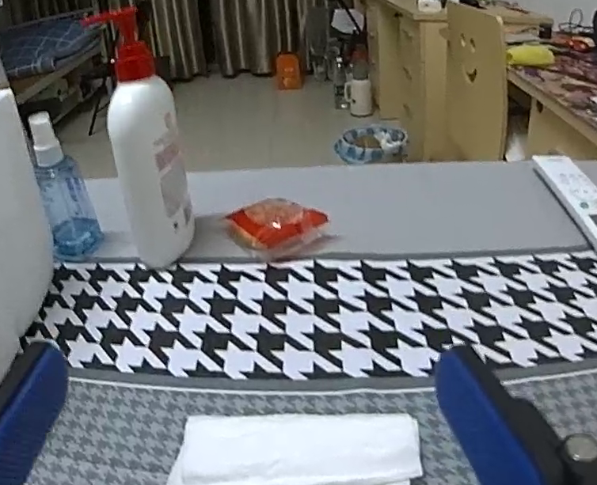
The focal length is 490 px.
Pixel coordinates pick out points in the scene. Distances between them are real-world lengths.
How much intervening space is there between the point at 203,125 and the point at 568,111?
238.2cm

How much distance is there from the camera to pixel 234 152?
7.963 feet

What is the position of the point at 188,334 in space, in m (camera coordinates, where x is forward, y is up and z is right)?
(0.313, -0.061, -0.072)

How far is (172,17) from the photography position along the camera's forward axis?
3.387m

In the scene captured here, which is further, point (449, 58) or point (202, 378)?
point (449, 58)

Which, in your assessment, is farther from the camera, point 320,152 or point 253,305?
point 320,152

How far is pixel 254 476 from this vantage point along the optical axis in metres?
0.212

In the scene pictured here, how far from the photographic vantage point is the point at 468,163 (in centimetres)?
50.2

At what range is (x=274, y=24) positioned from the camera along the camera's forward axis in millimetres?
3456

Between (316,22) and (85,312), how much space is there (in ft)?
10.733

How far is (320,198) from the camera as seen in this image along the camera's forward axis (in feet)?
1.490

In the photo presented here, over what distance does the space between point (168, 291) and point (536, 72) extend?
2.744 feet

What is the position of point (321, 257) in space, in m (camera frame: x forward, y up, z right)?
(0.377, -0.012, 0.018)

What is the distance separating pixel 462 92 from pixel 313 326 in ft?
3.307

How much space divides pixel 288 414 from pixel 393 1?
2.093 meters

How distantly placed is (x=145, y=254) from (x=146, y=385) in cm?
12.2

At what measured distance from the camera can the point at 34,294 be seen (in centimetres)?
32.0

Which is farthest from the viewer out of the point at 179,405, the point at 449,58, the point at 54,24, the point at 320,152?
the point at 54,24

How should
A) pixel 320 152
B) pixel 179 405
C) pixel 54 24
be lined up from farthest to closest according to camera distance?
1. pixel 54 24
2. pixel 320 152
3. pixel 179 405

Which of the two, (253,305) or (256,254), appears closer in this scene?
(253,305)

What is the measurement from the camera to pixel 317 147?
2.407m

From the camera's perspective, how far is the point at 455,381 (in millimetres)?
105

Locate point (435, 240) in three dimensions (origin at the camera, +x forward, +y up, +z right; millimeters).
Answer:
(388, 1, 113)
